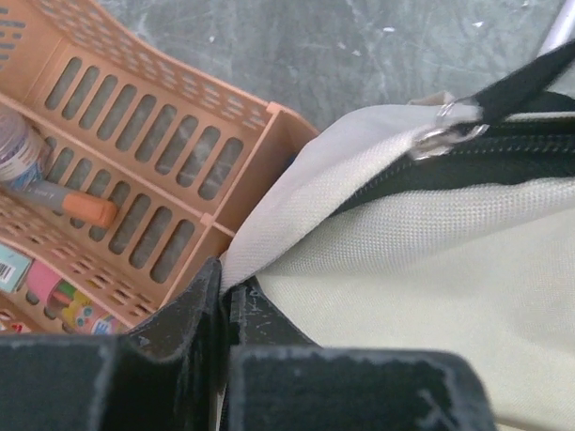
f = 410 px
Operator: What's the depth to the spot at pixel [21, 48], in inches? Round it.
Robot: 13 in
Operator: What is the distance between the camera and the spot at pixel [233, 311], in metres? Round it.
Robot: 0.09 m
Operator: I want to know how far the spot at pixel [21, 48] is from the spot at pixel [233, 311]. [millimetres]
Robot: 374 mm
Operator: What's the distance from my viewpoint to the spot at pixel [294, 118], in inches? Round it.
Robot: 10 in
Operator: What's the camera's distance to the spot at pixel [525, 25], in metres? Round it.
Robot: 0.33 m
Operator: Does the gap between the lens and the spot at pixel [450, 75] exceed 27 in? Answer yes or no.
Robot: no
